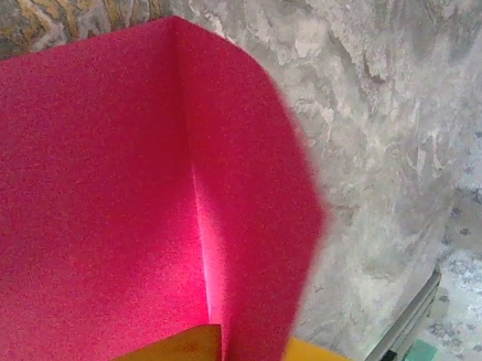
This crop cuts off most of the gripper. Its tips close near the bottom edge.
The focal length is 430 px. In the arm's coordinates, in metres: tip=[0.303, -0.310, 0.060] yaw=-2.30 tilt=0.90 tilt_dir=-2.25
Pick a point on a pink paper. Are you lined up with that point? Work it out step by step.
Pink paper: pixel (76, 203)
Going straight down, the gripper lands at: (112, 280)
Gap right in the image: about -0.007 m
Gap up in the image: about 0.026 m
Image right, in the arm's axes = (cos(yaw), sin(yaw)) = (cos(-2.30), sin(-2.30)) = (-0.666, -0.746)
Image up, in the arm's axes = (-sin(yaw), cos(yaw)) = (0.746, -0.666)
Move = gap right * image right + gap up * image up = -0.007 * (-0.666, -0.746) + 0.026 * (0.746, -0.666) = (0.024, -0.012) m
New position = tip + move = (0.303, -0.310) + (0.024, -0.012) = (0.327, -0.322) m
Length of the move = sqrt(0.024^2 + (-0.012)^2) = 0.027 m
Lined up (within 0.02 m)? 0.027 >= 0.02, so no
